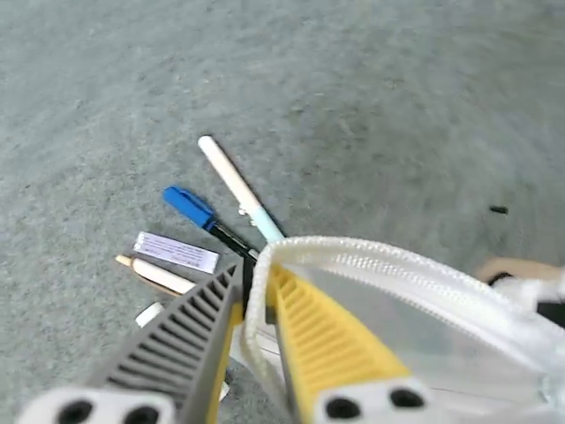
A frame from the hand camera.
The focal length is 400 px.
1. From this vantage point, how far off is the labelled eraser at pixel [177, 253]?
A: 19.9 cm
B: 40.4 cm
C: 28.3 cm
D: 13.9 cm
C
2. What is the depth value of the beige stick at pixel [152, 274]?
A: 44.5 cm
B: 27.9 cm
B
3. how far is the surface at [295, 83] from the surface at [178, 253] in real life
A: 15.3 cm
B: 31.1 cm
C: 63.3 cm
A
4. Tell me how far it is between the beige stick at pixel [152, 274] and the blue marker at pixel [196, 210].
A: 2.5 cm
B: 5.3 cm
B
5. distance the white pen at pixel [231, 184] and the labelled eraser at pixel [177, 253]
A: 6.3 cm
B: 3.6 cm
A
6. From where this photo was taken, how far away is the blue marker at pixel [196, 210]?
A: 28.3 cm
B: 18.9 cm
A
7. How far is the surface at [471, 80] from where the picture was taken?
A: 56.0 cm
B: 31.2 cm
B
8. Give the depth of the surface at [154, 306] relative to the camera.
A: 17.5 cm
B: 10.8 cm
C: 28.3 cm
C
